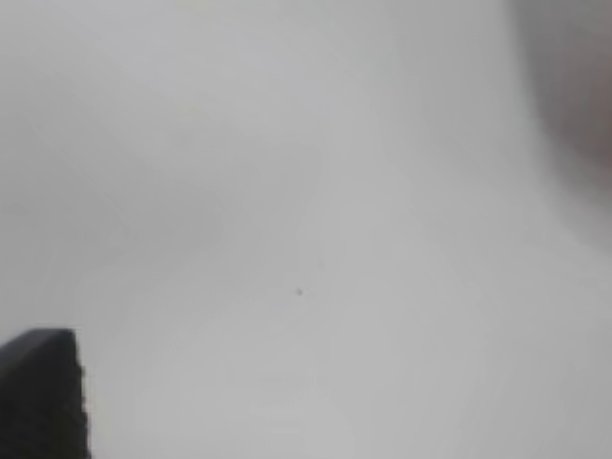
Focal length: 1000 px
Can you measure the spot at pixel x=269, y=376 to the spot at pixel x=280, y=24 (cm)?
20.8 centimetres

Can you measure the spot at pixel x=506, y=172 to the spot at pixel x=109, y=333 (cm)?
19.2 centimetres

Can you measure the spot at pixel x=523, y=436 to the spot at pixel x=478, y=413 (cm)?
1.9 centimetres

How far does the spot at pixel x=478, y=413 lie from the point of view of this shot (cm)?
39.4 centimetres

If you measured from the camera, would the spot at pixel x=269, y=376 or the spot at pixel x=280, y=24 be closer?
The spot at pixel x=269, y=376

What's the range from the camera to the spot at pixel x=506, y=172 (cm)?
46.8 centimetres

